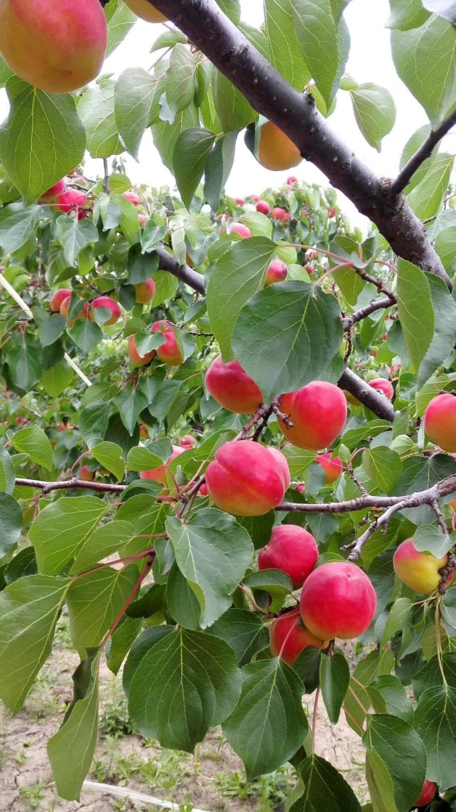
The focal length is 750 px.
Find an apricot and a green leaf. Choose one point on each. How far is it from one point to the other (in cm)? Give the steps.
Apricot: pixel (247, 478), depth ≈ 45.3 cm
Green leaf: pixel (76, 731), depth ≈ 44.4 cm
Gap in the image plane ≈ 18.1 cm
Depth gap = 45.3 − 44.4 = 0.9 cm
Total distance = √(gap in the image plane² + depth gap²) = √(18.1² + 0.9²) = 18.1 cm
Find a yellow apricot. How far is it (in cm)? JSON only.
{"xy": [277, 149], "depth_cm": 50.9}
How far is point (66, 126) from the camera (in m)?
0.434
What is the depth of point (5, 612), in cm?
45.7
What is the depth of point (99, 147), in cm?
60.1
